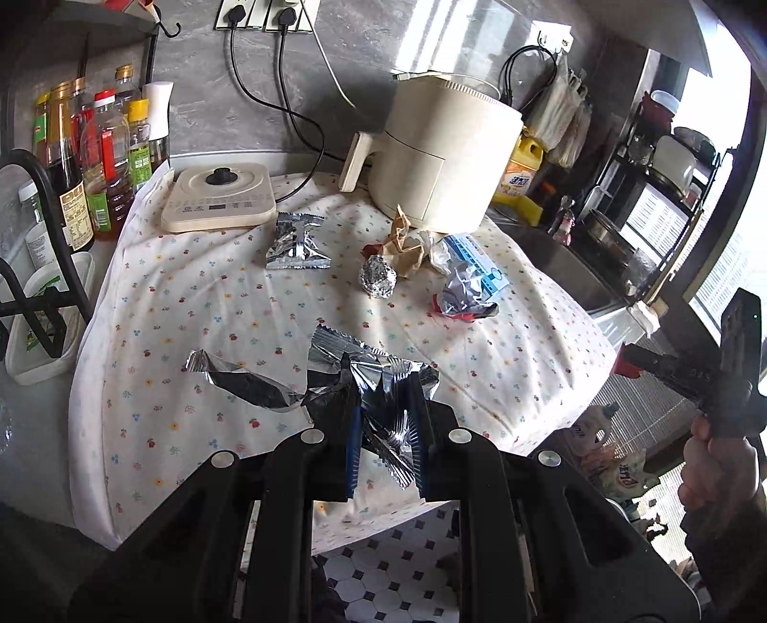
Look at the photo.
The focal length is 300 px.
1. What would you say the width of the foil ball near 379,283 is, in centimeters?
3.8 centimeters.
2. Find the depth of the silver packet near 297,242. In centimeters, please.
32.7 centimeters.
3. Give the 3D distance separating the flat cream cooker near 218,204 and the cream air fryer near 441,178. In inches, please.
13.1 inches.
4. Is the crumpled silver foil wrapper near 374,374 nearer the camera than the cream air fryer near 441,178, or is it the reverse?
The crumpled silver foil wrapper.
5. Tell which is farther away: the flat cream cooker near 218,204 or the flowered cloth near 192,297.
The flat cream cooker.
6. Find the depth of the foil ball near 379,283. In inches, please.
12.5 inches.
